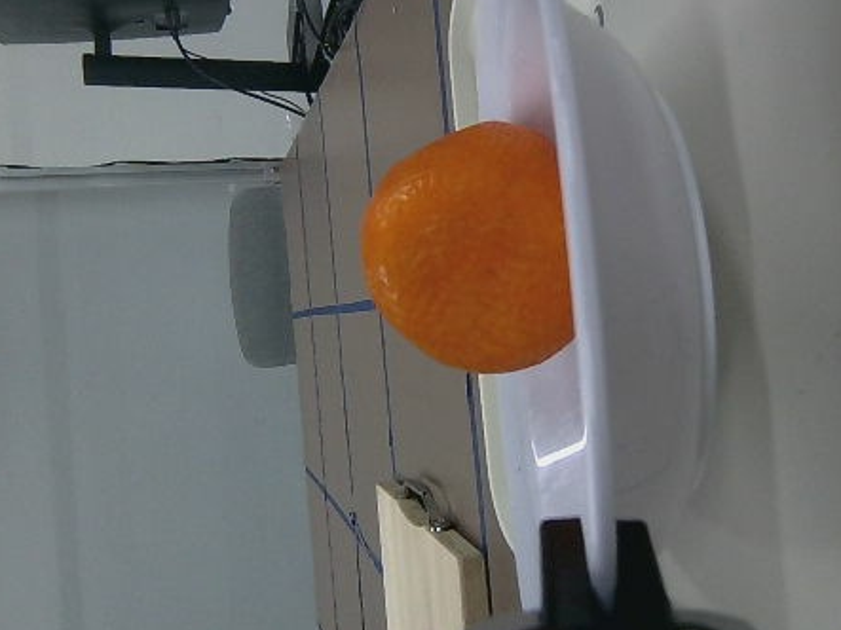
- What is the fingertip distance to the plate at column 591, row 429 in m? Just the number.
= 0.050
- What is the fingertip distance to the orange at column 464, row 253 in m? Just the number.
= 0.063
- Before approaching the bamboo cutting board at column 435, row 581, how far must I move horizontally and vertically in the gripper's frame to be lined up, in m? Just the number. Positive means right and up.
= (-0.069, -0.176)
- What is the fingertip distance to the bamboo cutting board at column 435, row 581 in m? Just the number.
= 0.399
